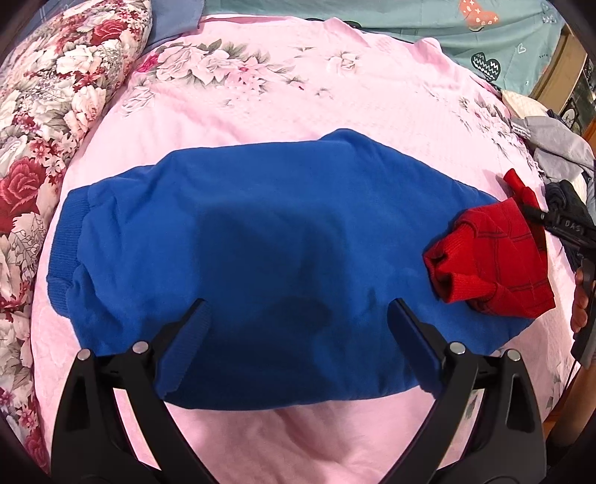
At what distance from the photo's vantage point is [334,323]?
0.122 m

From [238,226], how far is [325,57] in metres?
0.308

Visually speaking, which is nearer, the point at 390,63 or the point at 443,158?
the point at 443,158

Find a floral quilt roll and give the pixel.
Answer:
(44, 131)

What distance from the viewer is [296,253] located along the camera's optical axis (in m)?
0.136

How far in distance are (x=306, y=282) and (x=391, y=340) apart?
0.064 m

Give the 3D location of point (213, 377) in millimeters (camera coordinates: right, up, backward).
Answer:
(-44, -74, -99)

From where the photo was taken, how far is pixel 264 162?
6.39 inches

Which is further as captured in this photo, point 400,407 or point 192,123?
point 192,123

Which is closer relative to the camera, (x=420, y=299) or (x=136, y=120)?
(x=420, y=299)

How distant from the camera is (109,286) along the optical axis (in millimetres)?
108

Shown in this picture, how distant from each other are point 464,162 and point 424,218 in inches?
6.52

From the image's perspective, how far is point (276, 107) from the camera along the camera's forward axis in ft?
0.739

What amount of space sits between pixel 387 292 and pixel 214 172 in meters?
0.140

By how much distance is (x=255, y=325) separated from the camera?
115 millimetres

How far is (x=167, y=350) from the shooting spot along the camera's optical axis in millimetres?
65

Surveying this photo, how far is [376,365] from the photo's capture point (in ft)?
0.373

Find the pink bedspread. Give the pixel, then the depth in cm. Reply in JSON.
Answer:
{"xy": [298, 94], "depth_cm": 24.0}

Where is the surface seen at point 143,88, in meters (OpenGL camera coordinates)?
(-0.219, 0.212, -0.220)
